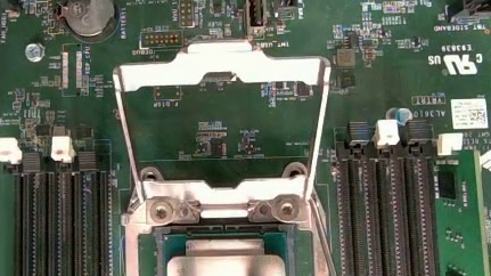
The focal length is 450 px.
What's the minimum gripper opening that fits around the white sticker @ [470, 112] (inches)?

0.5 inches.

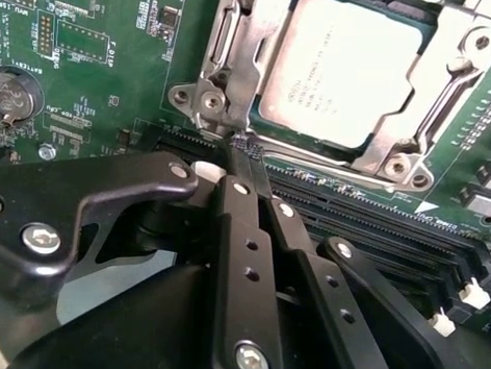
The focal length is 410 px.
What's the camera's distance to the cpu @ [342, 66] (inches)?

5.0 inches.

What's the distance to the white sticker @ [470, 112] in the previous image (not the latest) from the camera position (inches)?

6.7 inches.

